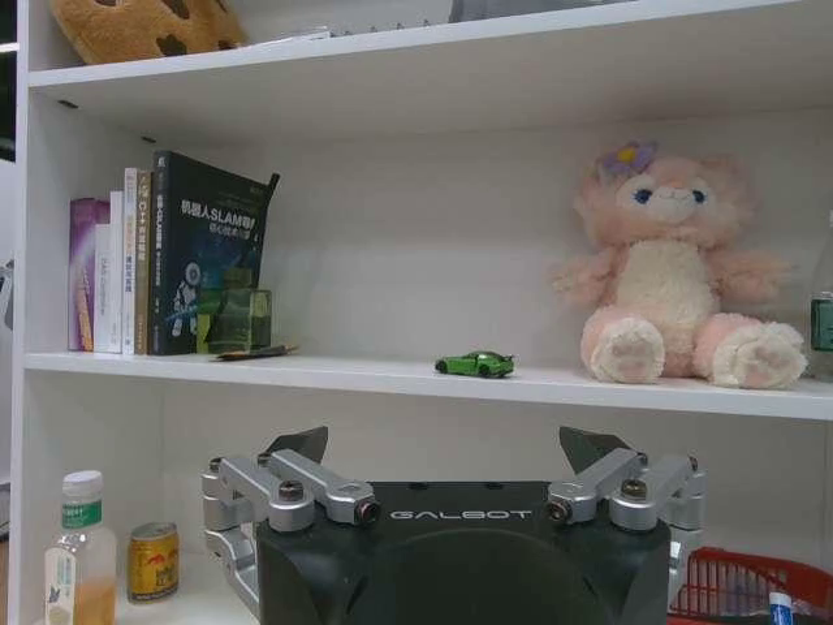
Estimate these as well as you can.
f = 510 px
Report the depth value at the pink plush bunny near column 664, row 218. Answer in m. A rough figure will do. About 0.54 m.
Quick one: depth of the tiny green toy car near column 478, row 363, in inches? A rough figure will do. It's about 20 in away.
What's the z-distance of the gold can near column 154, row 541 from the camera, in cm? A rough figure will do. Roughly 70 cm from the viewpoint.
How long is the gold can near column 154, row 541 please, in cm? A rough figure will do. It measures roughly 10 cm.
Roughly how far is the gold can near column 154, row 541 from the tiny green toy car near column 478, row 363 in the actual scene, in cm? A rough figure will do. Best guess: 53 cm.
